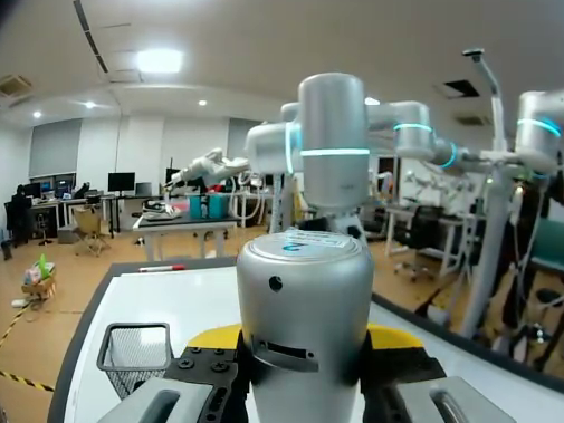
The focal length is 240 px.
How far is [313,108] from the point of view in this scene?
29.0cm

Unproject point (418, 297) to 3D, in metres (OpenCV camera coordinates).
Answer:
(1.316, 0.838, 1.923)

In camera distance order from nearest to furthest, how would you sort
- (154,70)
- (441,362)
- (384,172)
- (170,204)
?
(441,362) < (170,204) < (154,70) < (384,172)

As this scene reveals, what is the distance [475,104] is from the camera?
2.530m

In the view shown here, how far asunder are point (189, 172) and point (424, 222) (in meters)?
2.538

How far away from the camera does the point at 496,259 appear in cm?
68.5

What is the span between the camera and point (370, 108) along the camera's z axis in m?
0.676

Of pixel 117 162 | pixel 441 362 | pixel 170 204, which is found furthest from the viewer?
pixel 117 162

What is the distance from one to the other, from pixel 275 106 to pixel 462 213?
3954 mm

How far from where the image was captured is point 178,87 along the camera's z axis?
3255mm

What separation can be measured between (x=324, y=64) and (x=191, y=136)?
328.8cm

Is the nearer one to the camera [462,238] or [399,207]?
[462,238]

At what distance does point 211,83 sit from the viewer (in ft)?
11.178

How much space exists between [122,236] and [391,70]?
17.107 ft

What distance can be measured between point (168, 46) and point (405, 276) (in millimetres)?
4053

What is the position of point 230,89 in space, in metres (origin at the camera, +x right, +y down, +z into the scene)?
(-0.943, -2.125, 3.695)

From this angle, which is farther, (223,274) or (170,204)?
(170,204)

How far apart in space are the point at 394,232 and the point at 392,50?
2.462 metres

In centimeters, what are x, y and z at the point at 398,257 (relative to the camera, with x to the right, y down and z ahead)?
(174.3, 68.5, 321.9)

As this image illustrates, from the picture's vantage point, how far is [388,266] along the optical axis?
112.18 inches

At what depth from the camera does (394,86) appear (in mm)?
2919

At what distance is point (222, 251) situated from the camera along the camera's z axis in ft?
5.358

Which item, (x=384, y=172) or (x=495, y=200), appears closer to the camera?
(x=495, y=200)
